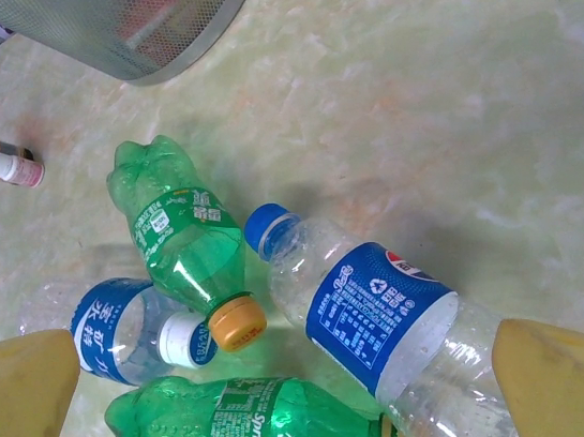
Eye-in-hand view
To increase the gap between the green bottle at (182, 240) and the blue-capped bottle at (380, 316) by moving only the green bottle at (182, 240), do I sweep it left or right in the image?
Left
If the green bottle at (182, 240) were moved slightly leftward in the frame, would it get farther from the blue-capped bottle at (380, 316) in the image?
Yes
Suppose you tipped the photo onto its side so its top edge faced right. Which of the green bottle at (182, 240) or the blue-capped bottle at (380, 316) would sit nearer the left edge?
The blue-capped bottle
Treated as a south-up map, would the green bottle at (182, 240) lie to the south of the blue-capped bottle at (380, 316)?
Yes
